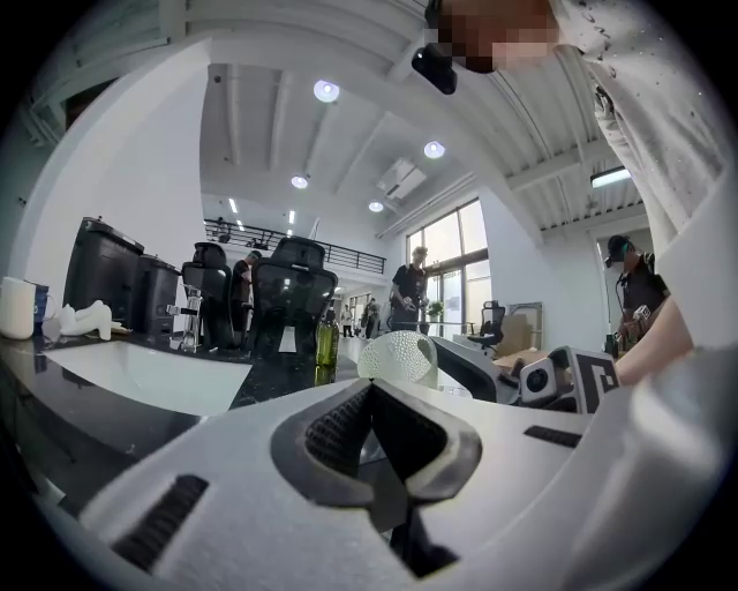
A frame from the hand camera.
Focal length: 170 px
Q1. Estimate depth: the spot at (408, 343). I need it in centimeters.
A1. 16.5 cm

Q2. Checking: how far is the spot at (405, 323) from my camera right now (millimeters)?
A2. 2103 mm

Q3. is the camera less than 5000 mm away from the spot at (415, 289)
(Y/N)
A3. Y

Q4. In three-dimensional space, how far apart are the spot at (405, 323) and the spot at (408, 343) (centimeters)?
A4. 200.3 cm

